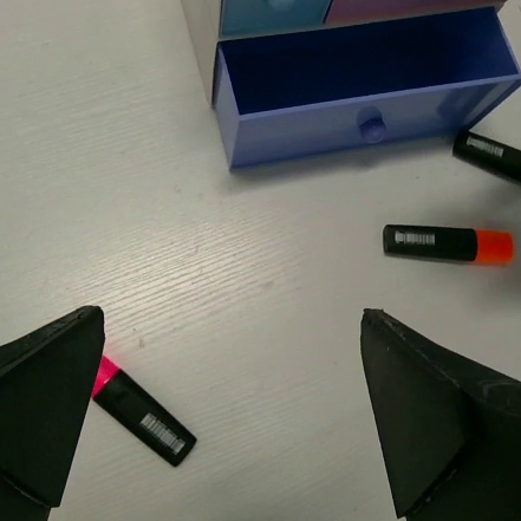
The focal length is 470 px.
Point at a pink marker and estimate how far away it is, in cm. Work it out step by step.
Position in the image: (139, 414)
Edge pixels: (126, 427), (152, 398)
Span in pixels = √((152 - 126)² + (427 - 398)²) = 39 px
Real span ≈ 2.5 cm
Distance from the camera = focal length × real span / span in pixels = 470 × 2.5 / 39 = 30.1 cm
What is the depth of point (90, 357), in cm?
14.0
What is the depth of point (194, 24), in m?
0.37
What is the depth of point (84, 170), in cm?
36.0
